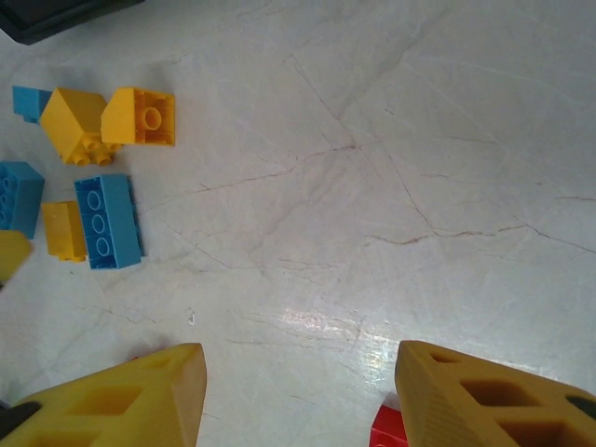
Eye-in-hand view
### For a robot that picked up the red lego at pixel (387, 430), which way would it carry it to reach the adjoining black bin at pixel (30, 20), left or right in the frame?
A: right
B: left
B

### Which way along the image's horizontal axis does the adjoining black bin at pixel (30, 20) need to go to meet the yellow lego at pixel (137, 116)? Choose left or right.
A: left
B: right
B

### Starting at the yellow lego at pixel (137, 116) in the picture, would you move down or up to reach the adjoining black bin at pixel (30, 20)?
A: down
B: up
B

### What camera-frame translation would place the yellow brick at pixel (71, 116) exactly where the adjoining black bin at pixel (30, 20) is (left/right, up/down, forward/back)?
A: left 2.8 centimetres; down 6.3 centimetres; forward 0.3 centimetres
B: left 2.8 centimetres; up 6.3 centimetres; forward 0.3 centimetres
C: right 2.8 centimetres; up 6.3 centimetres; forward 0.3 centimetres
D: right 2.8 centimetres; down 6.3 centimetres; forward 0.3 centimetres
B

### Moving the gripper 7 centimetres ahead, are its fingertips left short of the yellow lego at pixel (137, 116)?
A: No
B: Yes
B

